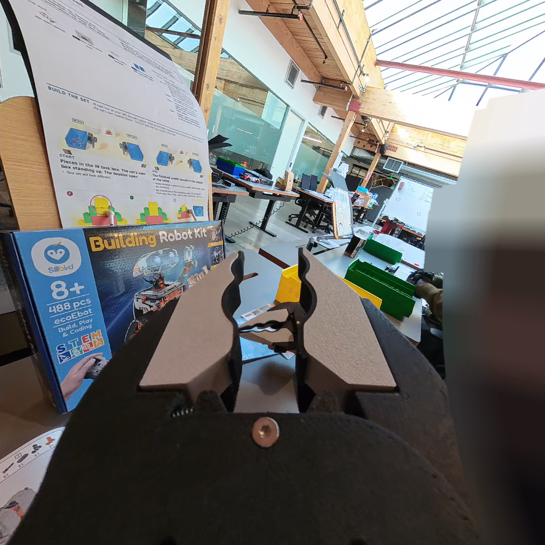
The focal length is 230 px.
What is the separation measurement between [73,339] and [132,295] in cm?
8.3

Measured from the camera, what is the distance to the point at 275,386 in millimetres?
445

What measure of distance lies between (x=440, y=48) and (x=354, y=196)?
3.757 m

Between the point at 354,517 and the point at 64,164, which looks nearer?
the point at 354,517

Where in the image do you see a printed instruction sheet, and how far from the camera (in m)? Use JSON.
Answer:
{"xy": [118, 132], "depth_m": 0.360}

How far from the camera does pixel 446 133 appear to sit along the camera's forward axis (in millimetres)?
4939

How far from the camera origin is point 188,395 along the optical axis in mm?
64

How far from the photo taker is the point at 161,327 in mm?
81

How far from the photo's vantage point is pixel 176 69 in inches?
19.80

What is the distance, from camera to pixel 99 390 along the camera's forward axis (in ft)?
0.205

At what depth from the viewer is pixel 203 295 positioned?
0.096 m

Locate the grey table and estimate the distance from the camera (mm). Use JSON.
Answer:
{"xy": [265, 380], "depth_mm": 451}

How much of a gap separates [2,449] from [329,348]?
40.7 centimetres

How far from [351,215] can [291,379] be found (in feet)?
4.601

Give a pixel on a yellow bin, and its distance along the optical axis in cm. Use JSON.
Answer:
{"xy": [290, 284], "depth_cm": 67.1}

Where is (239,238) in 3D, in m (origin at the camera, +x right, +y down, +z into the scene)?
(-0.470, -0.482, 3.275)

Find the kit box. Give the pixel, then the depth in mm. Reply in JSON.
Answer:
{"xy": [118, 295], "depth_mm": 321}

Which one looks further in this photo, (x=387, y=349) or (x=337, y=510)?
(x=387, y=349)

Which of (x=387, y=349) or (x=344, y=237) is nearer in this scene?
(x=387, y=349)

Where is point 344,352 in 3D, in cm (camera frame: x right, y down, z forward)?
(2.2, 2.5, 7.2)

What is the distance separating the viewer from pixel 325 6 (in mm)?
3486
